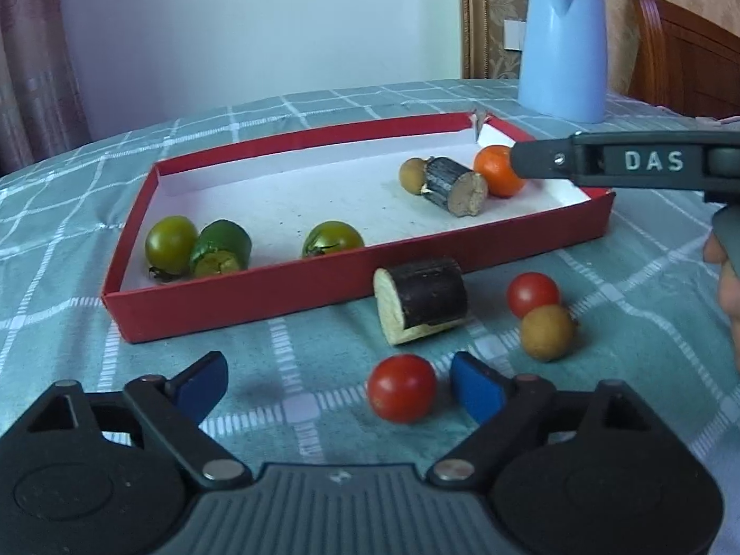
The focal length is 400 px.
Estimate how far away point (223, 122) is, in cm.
51.8
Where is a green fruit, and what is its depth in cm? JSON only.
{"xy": [328, 238], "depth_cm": 19.4}
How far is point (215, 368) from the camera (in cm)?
12.7
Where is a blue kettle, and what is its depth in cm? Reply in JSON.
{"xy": [566, 56], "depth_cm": 44.3}
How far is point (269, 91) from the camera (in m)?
1.099
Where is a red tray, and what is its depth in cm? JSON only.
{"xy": [343, 170], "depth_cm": 33.2}
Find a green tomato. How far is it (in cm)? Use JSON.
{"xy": [169, 242], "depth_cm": 20.9}
